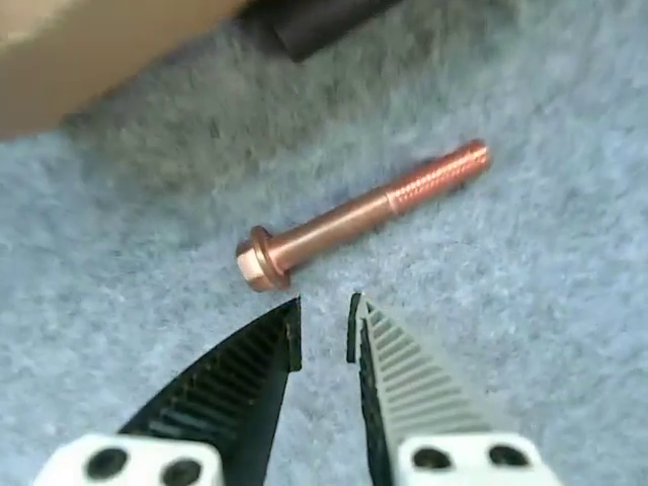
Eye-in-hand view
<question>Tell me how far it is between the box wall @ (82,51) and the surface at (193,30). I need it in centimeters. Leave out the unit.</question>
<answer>3.7</answer>
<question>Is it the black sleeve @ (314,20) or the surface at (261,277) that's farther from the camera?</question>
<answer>surface at (261,277)</answer>
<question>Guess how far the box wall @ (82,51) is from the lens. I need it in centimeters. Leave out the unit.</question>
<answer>8.0</answer>
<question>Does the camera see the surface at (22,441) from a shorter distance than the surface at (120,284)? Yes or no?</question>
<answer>No.</answer>
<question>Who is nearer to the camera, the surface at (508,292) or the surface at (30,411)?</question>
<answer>surface at (508,292)</answer>
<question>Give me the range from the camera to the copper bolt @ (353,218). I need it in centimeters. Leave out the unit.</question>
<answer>12.7</answer>
